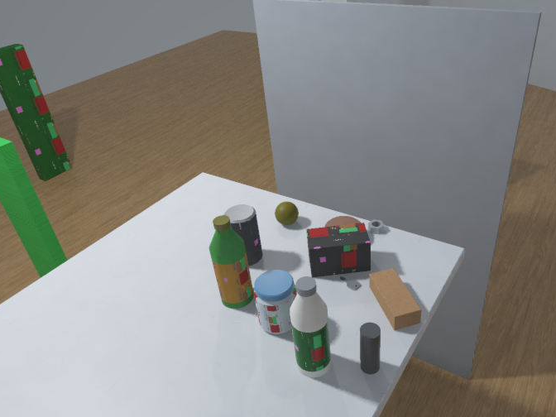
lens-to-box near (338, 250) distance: 0.92 meters
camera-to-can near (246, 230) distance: 0.96 meters
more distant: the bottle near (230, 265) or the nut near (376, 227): The nut
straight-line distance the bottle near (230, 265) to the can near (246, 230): 0.12 meters
